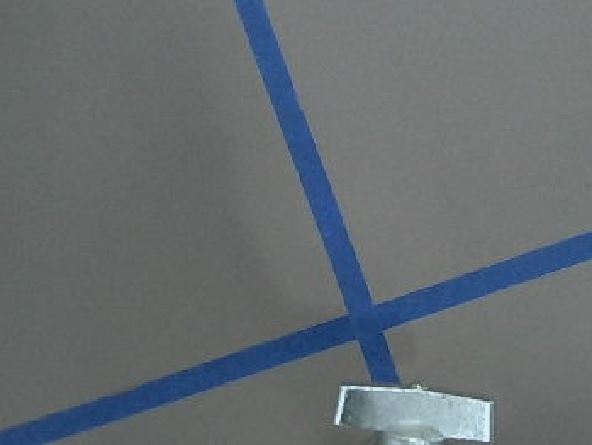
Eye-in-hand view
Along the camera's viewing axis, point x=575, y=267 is 284 mm out.
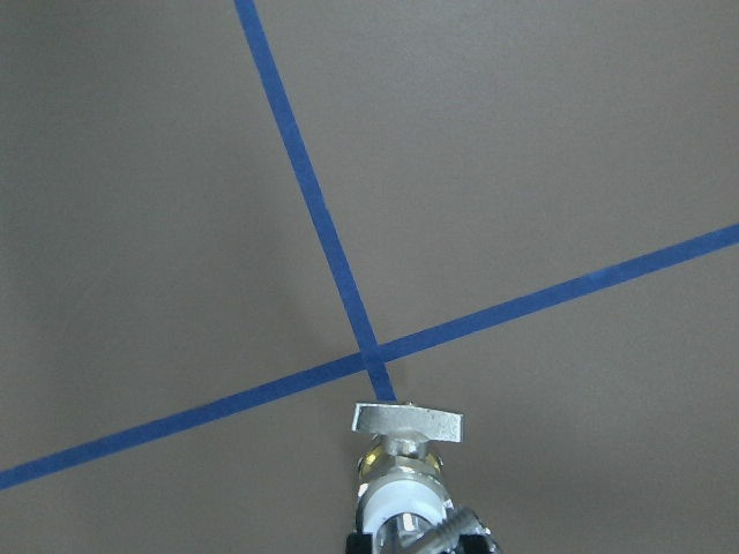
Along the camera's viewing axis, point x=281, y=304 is 289 mm out.
